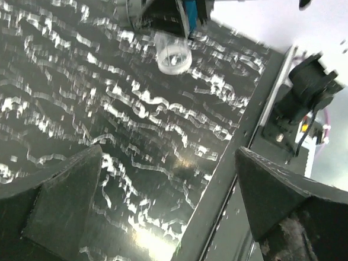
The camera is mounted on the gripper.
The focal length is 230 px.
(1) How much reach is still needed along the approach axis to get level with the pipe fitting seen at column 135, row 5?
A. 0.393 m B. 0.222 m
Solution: B
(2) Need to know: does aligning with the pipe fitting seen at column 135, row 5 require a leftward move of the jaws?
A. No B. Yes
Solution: B
